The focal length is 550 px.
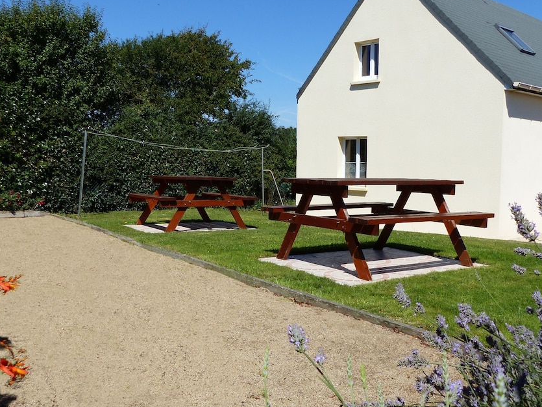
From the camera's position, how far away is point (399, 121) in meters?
12.0

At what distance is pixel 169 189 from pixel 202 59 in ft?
42.9

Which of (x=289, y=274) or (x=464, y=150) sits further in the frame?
(x=464, y=150)

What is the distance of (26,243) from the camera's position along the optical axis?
9.23 meters

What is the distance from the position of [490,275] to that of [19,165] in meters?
11.2

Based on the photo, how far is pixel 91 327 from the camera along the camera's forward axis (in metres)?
4.76

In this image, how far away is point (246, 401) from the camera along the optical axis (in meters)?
3.21

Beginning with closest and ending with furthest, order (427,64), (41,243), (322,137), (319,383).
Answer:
(319,383) → (41,243) → (427,64) → (322,137)

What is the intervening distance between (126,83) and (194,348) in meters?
20.0

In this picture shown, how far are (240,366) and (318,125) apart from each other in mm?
10908

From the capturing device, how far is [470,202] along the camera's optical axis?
10641mm

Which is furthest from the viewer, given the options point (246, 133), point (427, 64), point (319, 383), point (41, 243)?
point (246, 133)

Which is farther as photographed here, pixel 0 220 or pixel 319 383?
pixel 0 220

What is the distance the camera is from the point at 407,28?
11.9 metres

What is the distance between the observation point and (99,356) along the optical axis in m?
4.03

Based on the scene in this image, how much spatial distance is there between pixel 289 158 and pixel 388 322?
47.6 ft

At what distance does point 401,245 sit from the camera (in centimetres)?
916

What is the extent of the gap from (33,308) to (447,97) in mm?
8797

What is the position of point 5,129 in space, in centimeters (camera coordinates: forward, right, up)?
(1315, -628, 175)

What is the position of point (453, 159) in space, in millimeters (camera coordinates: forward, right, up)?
(10956, 3706, 890)

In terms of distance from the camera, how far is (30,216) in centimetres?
1298

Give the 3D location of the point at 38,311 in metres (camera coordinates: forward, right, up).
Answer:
(5.18, -2.17, -1.01)

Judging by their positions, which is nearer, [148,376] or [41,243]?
[148,376]
